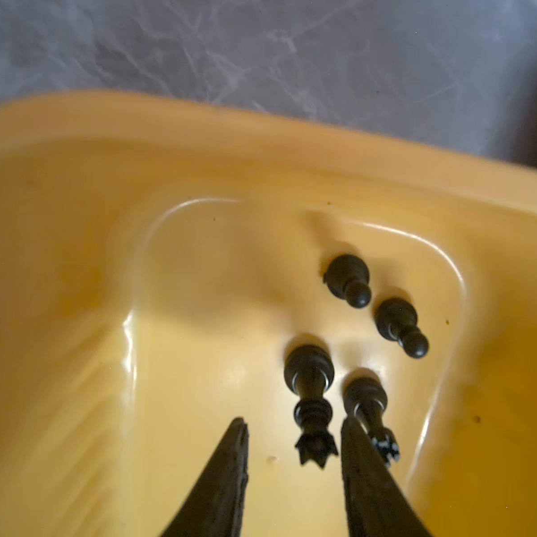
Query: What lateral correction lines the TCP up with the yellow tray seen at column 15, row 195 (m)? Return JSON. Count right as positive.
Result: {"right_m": -0.05}
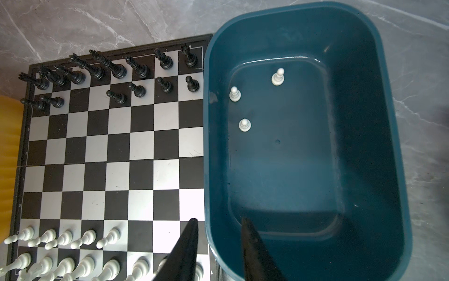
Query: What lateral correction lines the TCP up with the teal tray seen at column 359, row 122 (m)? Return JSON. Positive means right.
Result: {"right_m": 0.15}
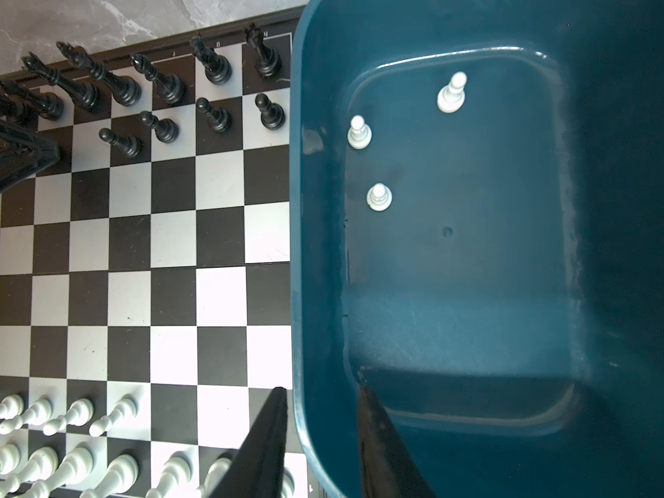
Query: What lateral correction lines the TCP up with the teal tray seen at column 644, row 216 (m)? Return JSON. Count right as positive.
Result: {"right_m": 0.15}
